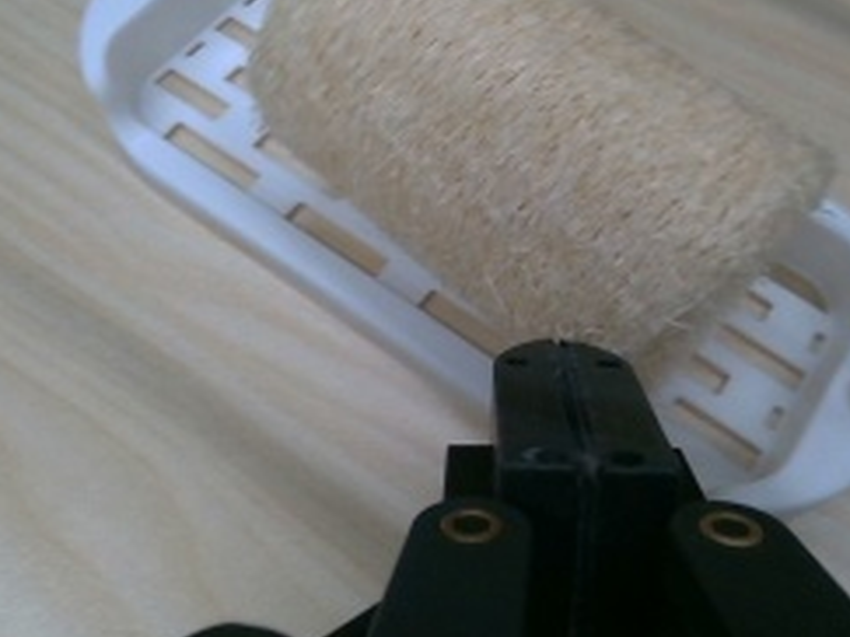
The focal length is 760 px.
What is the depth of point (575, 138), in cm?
10.4
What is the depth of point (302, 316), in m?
0.14
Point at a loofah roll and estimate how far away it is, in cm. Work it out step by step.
Pixel: (585, 183)
Edge pixels: (432, 271), (599, 13)
Size in pixels = sqrt((599 - 432)**2 + (271 - 13)**2) = 307 px
Actual size ~ 4.6 cm
Distance = focal length * actual size / size in pixels = 760 * 4.6 / 307 = 11.4 cm
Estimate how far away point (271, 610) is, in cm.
12.2
